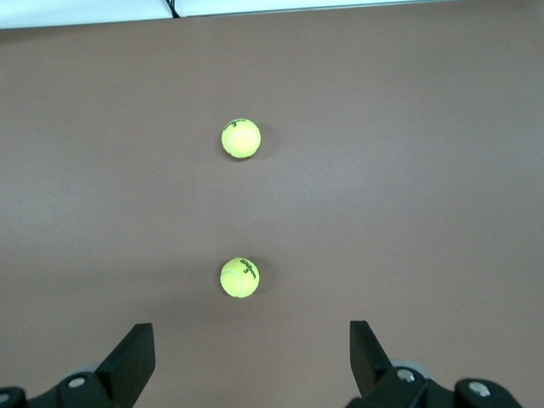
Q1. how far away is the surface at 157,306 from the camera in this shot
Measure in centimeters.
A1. Maybe 62.1 cm.

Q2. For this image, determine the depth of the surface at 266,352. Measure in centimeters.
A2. 61.8 cm or so.

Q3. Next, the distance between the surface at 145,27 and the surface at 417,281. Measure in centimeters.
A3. Looks like 70.0 cm.

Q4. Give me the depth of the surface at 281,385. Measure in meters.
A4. About 0.617 m from the camera.

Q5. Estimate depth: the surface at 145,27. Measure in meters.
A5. 0.626 m, roughly.

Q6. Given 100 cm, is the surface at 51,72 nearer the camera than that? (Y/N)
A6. Y

